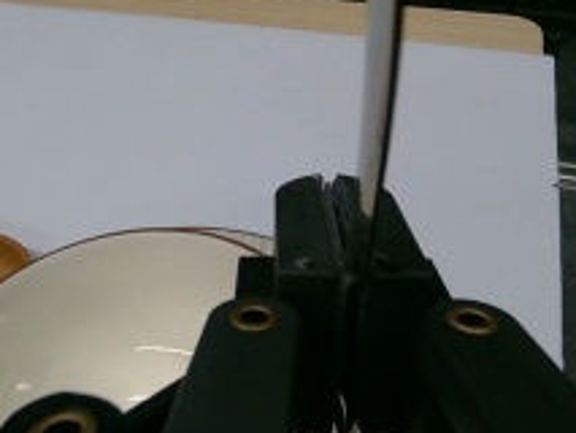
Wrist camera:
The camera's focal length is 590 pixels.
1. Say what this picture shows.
A black robotic gripper holds a thin, upright object above a white surface, with a pale round dish beside it.
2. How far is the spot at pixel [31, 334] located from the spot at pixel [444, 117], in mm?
About 254 mm.
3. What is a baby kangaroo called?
A joey
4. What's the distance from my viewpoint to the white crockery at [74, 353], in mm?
Around 182 mm.
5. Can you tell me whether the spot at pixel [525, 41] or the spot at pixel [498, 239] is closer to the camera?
The spot at pixel [498, 239] is the nearer one.
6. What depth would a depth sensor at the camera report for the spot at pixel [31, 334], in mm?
174 mm.
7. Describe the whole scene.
A black gripper with brass-coloured rings at its joints reaches in from the bottom, with a thin, shiny strip standing up between its jaws. A cream dish with a brown rim sits to the left, and the edge of something orange shows at the far left. Behind them is a large white sheet or board, with pale wood along the top and a dark area to the right.
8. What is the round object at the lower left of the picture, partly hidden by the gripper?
A cream dish with a brown rim
